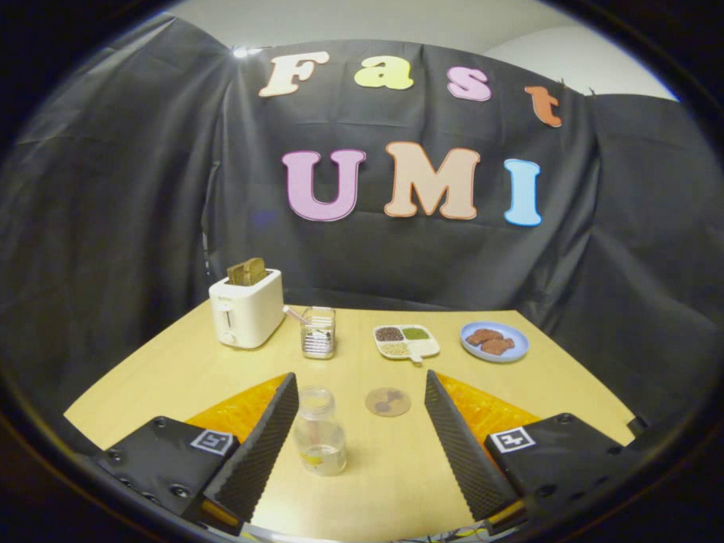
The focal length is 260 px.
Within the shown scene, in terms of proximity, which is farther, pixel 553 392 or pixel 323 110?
pixel 323 110

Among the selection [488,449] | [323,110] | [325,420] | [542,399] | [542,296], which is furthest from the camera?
[542,296]

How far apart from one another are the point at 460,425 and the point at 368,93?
110.0 centimetres

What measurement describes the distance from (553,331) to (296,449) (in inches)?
48.81

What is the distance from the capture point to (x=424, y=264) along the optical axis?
36.83 inches

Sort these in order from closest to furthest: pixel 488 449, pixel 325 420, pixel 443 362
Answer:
pixel 488 449 < pixel 325 420 < pixel 443 362

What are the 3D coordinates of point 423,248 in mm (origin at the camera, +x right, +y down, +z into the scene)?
(221, -96, 923)

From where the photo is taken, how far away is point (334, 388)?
452mm

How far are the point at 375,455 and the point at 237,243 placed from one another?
0.914 metres

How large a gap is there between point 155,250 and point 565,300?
172.5 centimetres

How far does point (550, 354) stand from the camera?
532 millimetres

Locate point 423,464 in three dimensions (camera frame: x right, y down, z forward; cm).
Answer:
(9.0, 32.8, 27.3)

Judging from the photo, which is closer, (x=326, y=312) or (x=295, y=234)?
(x=326, y=312)

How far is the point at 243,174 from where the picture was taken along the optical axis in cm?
86.1

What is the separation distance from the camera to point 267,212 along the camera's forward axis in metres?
0.897

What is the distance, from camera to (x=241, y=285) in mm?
581

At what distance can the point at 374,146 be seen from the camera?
83.4cm

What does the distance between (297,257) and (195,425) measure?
2.930 ft

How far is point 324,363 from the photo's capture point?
53.0 cm

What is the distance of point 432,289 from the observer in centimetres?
95.3

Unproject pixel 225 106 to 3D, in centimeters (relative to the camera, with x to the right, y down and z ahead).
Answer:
(-59.1, -81.4, 77.4)

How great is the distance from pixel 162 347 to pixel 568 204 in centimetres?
157.5
